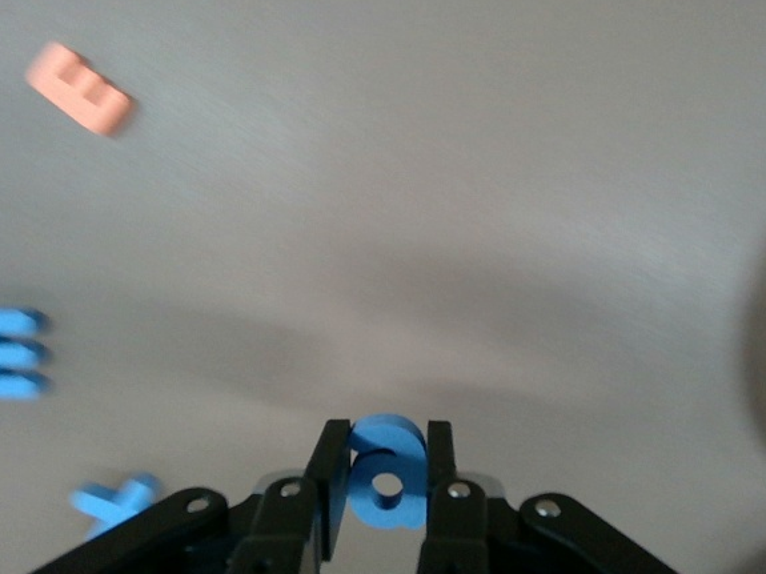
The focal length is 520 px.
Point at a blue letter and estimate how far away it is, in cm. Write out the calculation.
Pixel: (386, 472)
Edges: (385, 528), (390, 415)
Size in pixels = sqrt((390 - 385)**2 + (528 - 415)**2) = 113 px
Physical size ~ 3.4 cm
Depth = focal length * physical size / size in pixels = 520 * 3.4 / 113 = 15.6 cm
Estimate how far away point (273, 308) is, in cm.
22.7
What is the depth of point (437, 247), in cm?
23.0
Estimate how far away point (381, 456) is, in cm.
14.8
